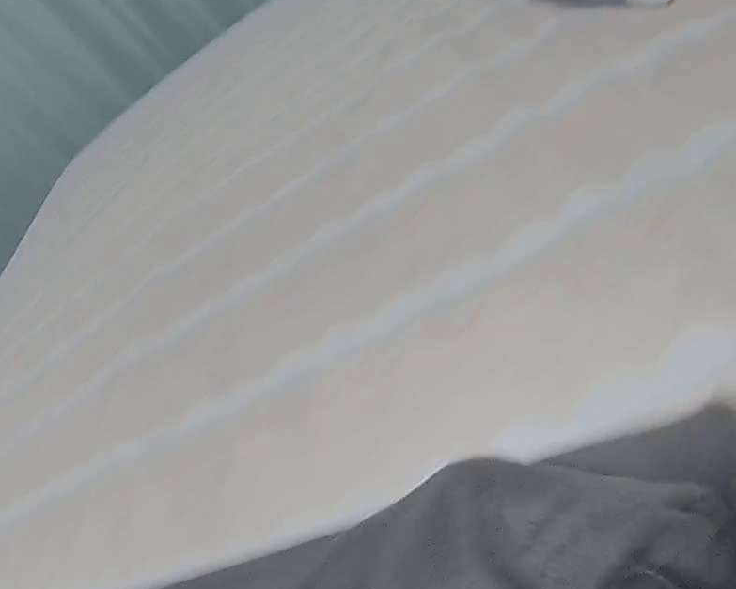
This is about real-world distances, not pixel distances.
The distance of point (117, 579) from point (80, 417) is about 14.3 cm.
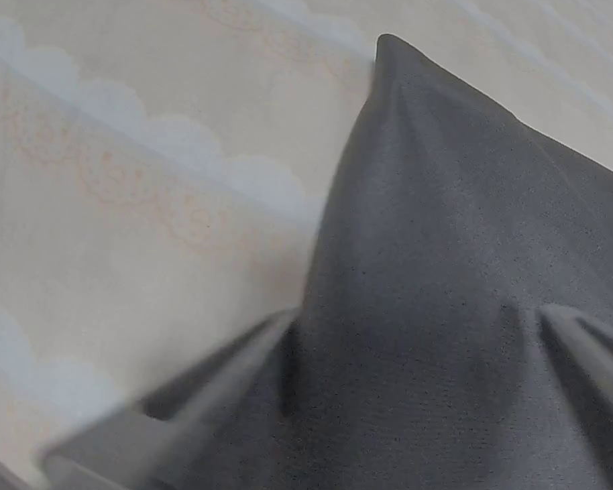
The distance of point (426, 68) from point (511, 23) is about 9.9 cm.
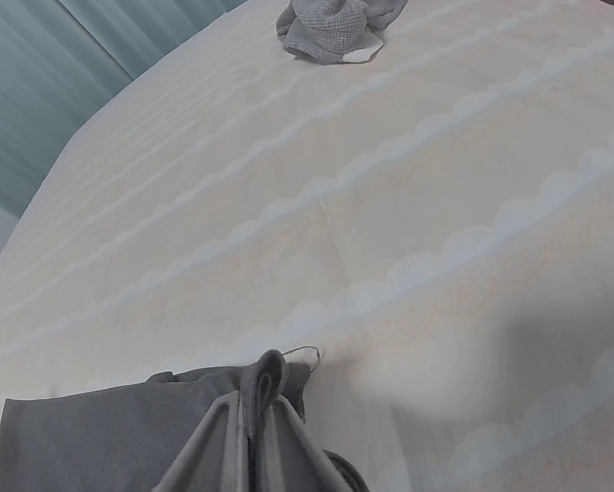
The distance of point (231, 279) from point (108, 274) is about 15.2 cm.
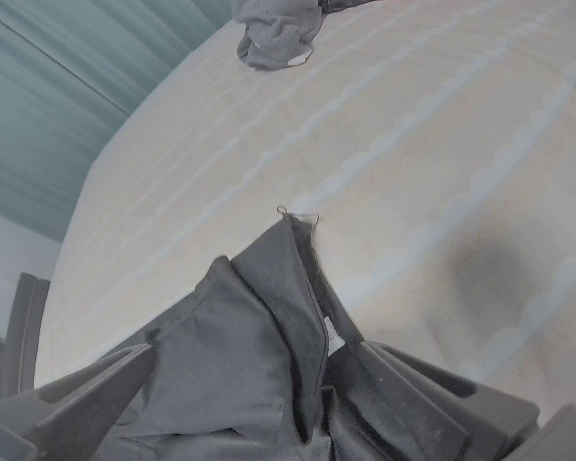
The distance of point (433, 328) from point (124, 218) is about 46.7 cm.
